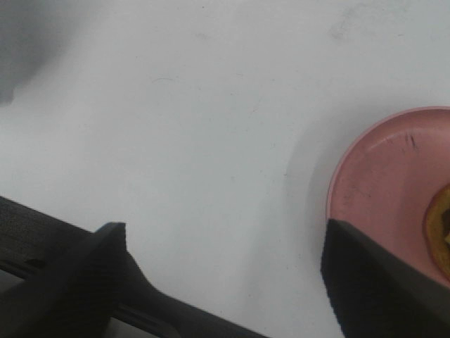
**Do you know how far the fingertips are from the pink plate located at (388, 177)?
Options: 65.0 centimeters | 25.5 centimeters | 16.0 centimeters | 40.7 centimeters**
25.5 centimeters

